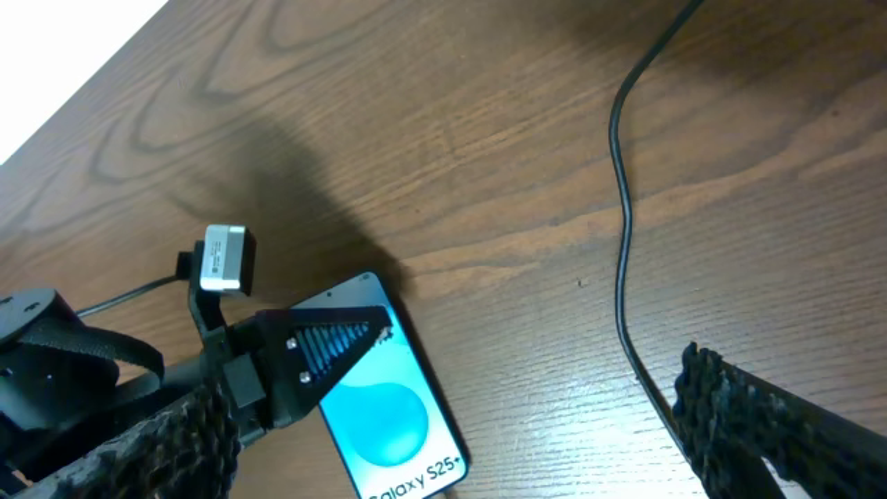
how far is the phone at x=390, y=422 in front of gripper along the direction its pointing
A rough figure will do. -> approximately 6 inches
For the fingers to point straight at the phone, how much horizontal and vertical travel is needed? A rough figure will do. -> left by 1 inch, then down by 7 inches
